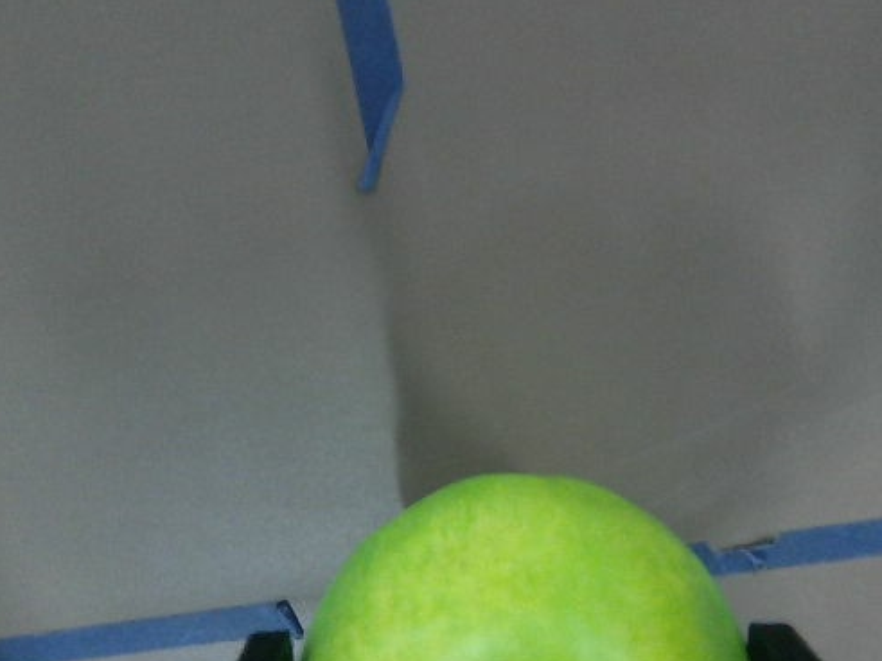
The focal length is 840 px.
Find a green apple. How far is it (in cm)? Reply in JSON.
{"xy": [525, 633], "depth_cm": 13.1}
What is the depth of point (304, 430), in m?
0.192
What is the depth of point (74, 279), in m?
0.183
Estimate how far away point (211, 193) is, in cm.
17.5
